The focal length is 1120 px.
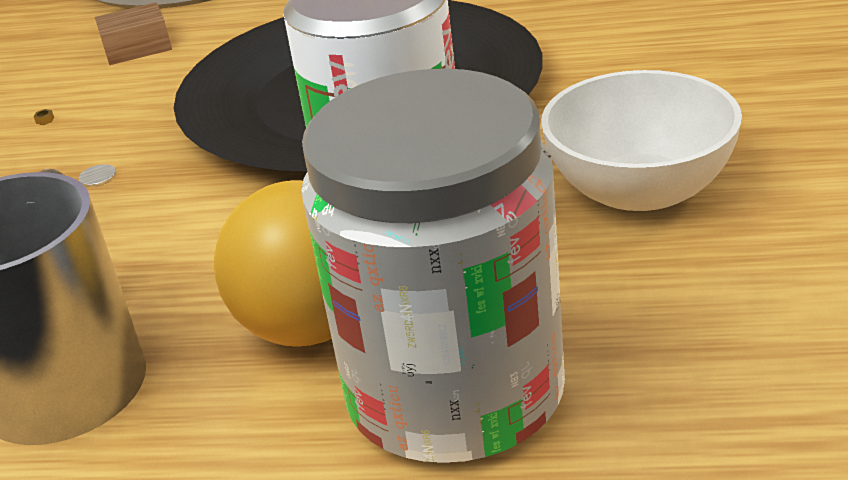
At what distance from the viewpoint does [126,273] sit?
52.0 centimetres

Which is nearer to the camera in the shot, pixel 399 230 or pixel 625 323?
pixel 399 230

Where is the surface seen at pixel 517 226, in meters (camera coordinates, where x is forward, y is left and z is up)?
(0.348, -0.029, 0.004)

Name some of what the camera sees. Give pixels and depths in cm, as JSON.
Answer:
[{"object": "block", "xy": [133, 33], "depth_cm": 70.8}, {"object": "mug", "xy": [59, 315], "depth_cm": 40.6}]

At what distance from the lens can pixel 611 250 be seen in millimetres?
492

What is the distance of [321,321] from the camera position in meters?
0.431

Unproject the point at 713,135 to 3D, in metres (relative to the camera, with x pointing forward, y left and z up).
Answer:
(0.524, -0.135, 0.049)

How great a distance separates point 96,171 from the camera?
598 mm

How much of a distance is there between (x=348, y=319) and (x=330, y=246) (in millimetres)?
29

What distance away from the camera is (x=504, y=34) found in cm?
65.4

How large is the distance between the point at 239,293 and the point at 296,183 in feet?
0.162

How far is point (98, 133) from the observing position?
63.8 centimetres

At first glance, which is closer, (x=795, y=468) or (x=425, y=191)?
(x=425, y=191)

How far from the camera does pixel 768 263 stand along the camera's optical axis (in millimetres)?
472

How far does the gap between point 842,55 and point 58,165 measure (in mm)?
433

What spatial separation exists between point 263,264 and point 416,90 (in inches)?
3.67

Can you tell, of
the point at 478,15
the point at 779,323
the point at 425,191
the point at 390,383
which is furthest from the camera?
the point at 478,15

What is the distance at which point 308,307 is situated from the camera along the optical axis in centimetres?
42.5
